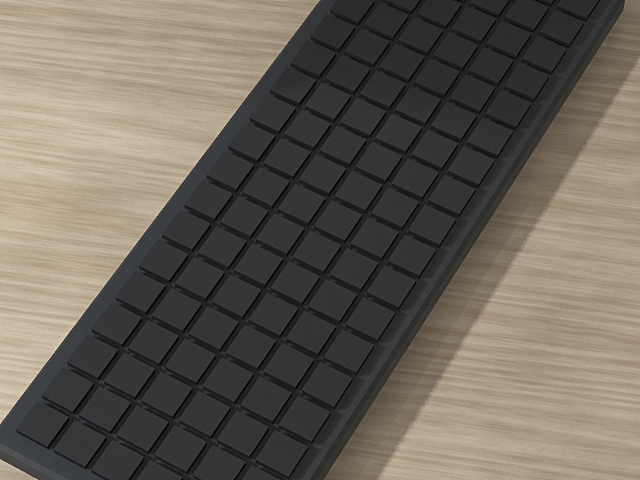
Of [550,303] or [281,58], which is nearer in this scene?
[550,303]

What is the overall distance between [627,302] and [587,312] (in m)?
0.02

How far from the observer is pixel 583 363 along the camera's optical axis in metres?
0.85

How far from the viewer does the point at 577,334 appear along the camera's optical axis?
2.810 ft

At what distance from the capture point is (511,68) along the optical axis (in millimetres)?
923

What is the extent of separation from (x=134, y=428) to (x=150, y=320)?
0.06 m

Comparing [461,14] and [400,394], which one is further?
[461,14]

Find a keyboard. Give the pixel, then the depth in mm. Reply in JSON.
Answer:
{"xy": [306, 244], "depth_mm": 864}

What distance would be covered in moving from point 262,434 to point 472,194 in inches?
6.09

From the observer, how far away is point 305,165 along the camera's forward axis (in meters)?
0.89

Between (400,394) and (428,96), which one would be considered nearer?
(400,394)

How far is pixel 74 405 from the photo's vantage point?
0.82m

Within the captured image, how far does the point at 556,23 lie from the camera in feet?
3.06

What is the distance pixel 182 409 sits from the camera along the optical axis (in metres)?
0.82

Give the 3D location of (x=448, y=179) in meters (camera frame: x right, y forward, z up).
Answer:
(0.059, 0.883, 0.028)

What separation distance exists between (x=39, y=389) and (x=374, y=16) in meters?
0.25

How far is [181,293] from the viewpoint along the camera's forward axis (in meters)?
0.85

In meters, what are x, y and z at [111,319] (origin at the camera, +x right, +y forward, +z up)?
(-0.091, 0.843, -0.035)
